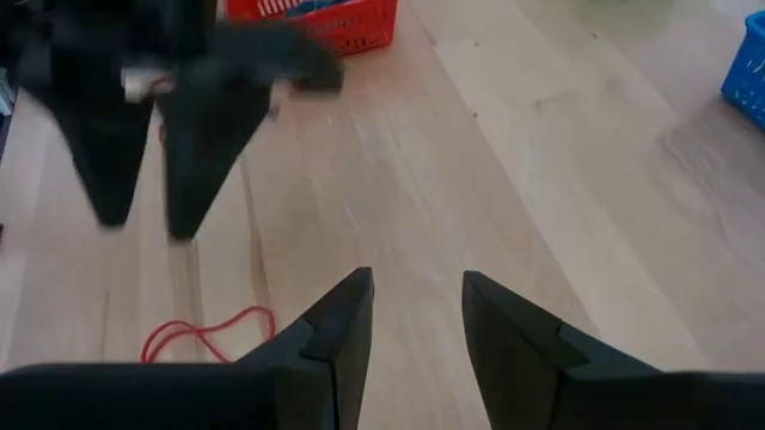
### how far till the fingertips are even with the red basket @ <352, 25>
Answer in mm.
276 millimetres.

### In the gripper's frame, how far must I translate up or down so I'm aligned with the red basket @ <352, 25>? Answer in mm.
Up by 93 millimetres.

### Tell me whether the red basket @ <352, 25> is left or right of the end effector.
Left.

